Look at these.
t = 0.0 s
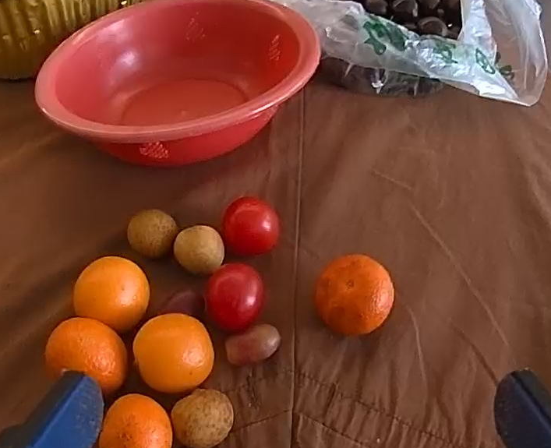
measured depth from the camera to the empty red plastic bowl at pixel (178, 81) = 15 inches
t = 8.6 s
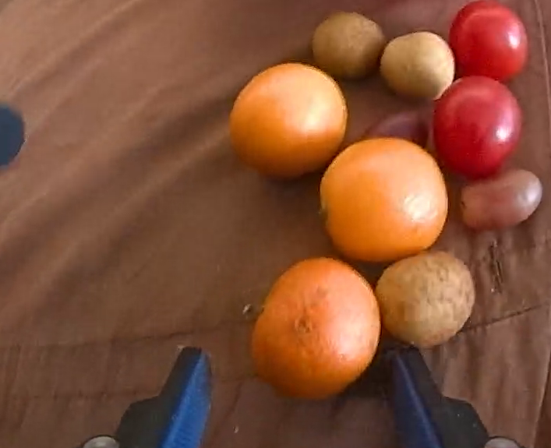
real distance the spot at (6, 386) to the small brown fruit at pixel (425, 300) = 6 inches
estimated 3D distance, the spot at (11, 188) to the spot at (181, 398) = 7 inches
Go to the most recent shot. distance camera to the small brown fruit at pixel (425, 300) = 4 inches
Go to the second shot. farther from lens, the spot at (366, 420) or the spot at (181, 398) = the spot at (366, 420)
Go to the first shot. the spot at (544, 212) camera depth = 11 inches
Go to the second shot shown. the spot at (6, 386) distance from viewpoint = 6 inches
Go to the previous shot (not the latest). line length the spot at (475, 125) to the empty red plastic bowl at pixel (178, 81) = 9 inches
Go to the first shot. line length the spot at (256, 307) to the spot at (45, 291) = 5 inches
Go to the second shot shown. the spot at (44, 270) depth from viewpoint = 7 inches
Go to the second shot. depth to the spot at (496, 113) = 5 inches
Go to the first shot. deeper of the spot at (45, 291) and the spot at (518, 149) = the spot at (518, 149)
